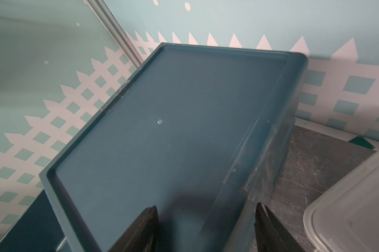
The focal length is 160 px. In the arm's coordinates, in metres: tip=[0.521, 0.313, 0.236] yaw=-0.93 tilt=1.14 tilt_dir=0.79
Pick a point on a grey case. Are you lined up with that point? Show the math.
Grey case: at (371, 214)
Going straight down, the gripper lands at: (204, 220)
Offset right in the image: about 0.125 m
Offset up in the image: about 0.013 m
Image right, in the arm's axes = (cos(yaw), sin(yaw)) = (cos(-0.93), sin(-0.93)) = (0.598, -0.802)
Image up, in the arm's axes = (-sin(yaw), cos(yaw)) = (0.802, 0.598)
Move = offset right * image right + offset up * image up = 0.125 * (0.598, -0.802) + 0.013 * (0.802, 0.598) = (0.085, -0.092) m
Goal = tip + move = (0.521, 0.313) + (0.085, -0.092) = (0.606, 0.221) m
Length of the move = sqrt(0.085^2 + (-0.092)^2) = 0.125 m
Lined up (within 0.02 m)? 0.125 >= 0.02, so no
